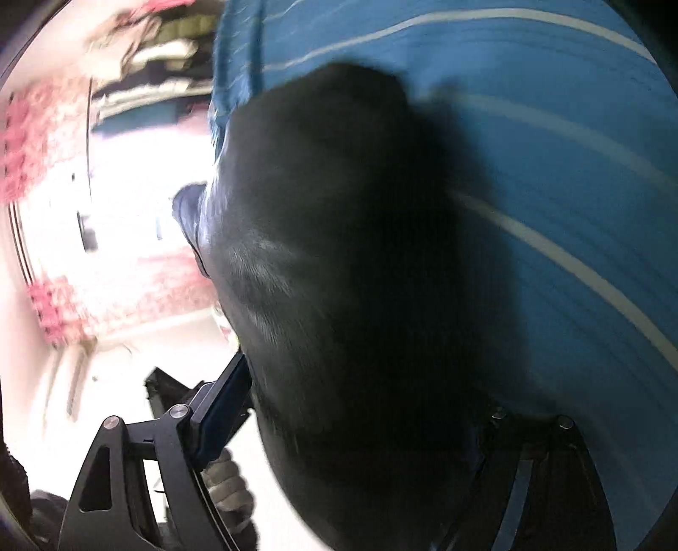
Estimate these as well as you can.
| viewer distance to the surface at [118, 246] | 1.599 m |
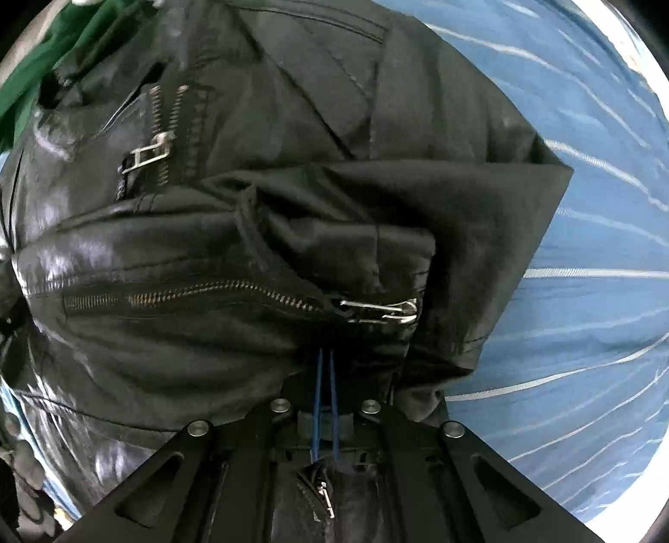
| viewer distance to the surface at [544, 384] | 0.140 m |
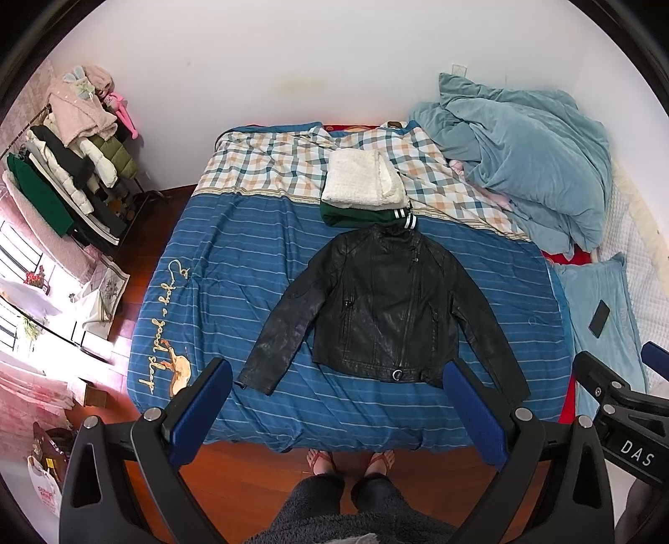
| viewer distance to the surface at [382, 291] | 0.747 m |
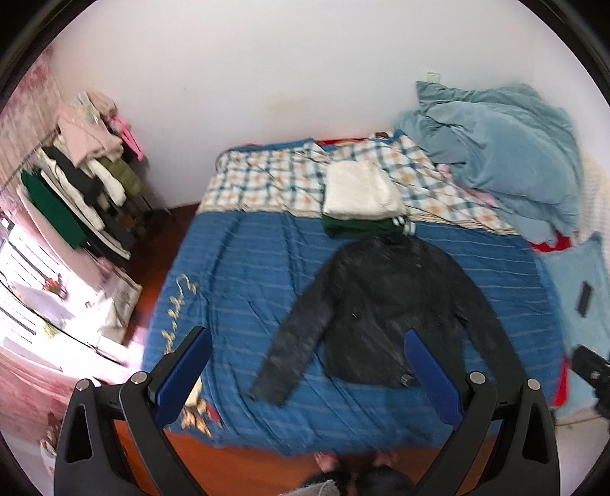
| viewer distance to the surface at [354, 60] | 0.873 m |
